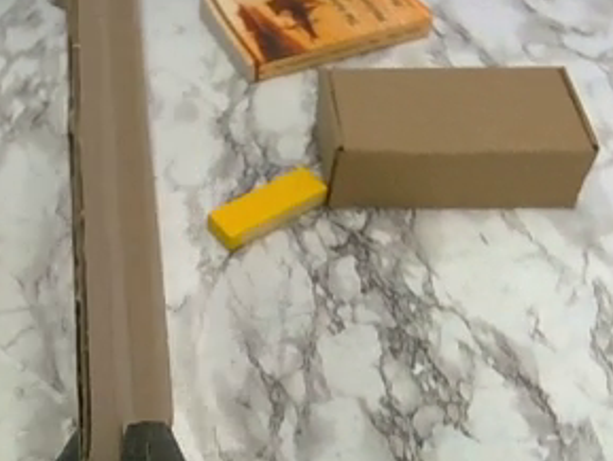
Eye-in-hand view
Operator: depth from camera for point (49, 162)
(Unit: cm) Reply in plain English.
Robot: Point (49, 162) lies at roughly 63.3 cm from the camera.
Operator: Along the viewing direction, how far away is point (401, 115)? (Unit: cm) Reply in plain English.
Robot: Seen from the camera, point (401, 115) lies at a depth of 62.5 cm.
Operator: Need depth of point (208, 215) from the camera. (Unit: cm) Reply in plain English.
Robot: The depth of point (208, 215) is 59.2 cm.
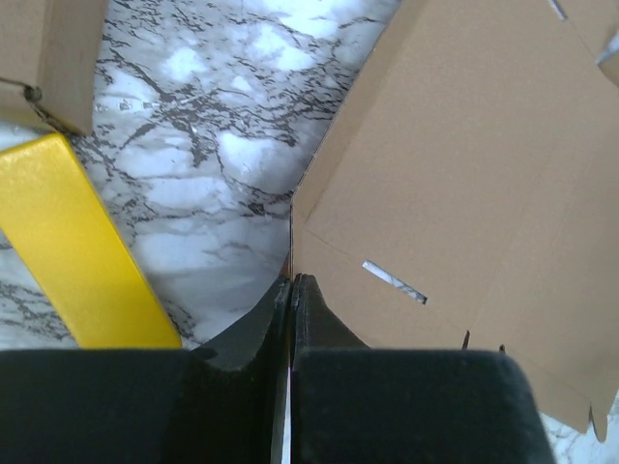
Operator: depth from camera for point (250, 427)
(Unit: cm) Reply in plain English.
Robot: Point (250, 427) lies at roughly 5.7 cm from the camera.
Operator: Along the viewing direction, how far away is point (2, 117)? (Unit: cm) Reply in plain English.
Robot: Seen from the camera, point (2, 117) lies at a depth of 10.3 cm.
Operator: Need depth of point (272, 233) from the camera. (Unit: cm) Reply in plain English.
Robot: The depth of point (272, 233) is 16.9 cm.
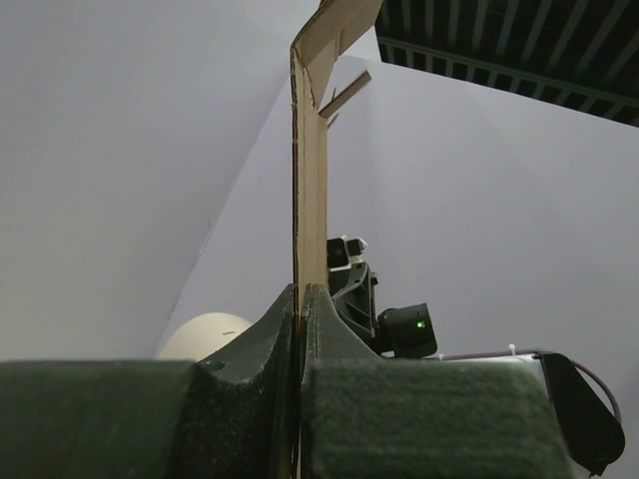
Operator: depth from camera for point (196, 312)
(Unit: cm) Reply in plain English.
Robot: Point (196, 312) lies at roughly 99.6 cm from the camera.
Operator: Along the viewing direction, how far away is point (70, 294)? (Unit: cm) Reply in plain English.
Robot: Seen from the camera, point (70, 294) lies at a depth of 72.6 cm.
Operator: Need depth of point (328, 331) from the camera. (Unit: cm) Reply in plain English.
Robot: The depth of point (328, 331) is 9.5 cm.
